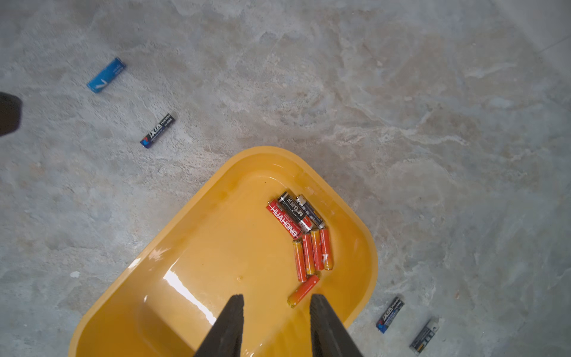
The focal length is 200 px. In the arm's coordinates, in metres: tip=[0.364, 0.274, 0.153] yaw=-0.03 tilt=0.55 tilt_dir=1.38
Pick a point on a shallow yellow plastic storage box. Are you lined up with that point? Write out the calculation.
Shallow yellow plastic storage box: pixel (221, 252)
Where the gripper would land: (266, 245)
Error right in the picture ~ -0.051 m
Error up in the picture ~ -0.007 m
Picture right, in the arm's axes = (cos(yaw), sin(yaw)) = (cos(-0.03), sin(-0.03)) = (1.000, -0.030)
Picture up, in the arm's axes = (-sin(yaw), cos(yaw)) = (0.030, 1.000)
Move = error right * picture right + error up * picture up = -0.051 * (1.000, -0.030) + (-0.007) * (0.030, 1.000) = (-0.051, -0.005) m
New position = tip + move = (0.364, 0.274) + (-0.051, -0.005) = (0.313, 0.269) m
Length of the move = sqrt((-0.051)**2 + (-0.005)**2) = 0.051 m
Lined up (within 0.02 m)? 0.051 >= 0.02, so no
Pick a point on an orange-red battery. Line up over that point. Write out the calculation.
Orange-red battery: pixel (306, 286)
Where the gripper would land: (266, 245)
Error right in the picture ~ 0.046 m
Error up in the picture ~ -0.042 m
Picture right, in the arm's axes = (cos(yaw), sin(yaw)) = (cos(-0.03), sin(-0.03)) = (1.000, -0.030)
Picture up, in the arm's axes = (-sin(yaw), cos(yaw)) = (0.030, 1.000)
Move = error right * picture right + error up * picture up = 0.046 * (1.000, -0.030) + (-0.042) * (0.030, 1.000) = (0.045, -0.043) m
New position = tip + move = (0.364, 0.274) + (0.045, -0.043) = (0.409, 0.231) m
Length of the move = sqrt(0.045**2 + (-0.043)**2) = 0.062 m
Lined up to begin with (within 0.02 m)? 0.062 >= 0.02, so no
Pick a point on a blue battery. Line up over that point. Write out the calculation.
Blue battery: pixel (116, 67)
Where the gripper would land: (266, 245)
Error right in the picture ~ -0.169 m
Error up in the picture ~ 0.184 m
Picture right, in the arm's axes = (cos(yaw), sin(yaw)) = (cos(-0.03), sin(-0.03)) = (1.000, -0.030)
Picture up, in the arm's axes = (-sin(yaw), cos(yaw)) = (0.030, 1.000)
Move = error right * picture right + error up * picture up = -0.169 * (1.000, -0.030) + 0.184 * (0.030, 1.000) = (-0.163, 0.189) m
New position = tip + move = (0.364, 0.274) + (-0.163, 0.189) = (0.201, 0.463) m
Length of the move = sqrt((-0.163)**2 + 0.189**2) = 0.250 m
Lined up to begin with (within 0.02 m)? 0.250 >= 0.02, so no
